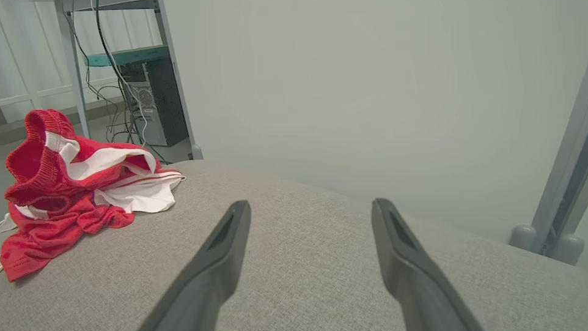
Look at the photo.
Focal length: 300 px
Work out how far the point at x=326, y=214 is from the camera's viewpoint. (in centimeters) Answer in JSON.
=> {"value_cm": 39.4}
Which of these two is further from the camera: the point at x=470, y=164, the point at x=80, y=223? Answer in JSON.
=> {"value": "point at x=470, y=164"}
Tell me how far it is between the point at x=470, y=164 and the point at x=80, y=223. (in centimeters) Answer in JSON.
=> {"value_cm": 63.4}
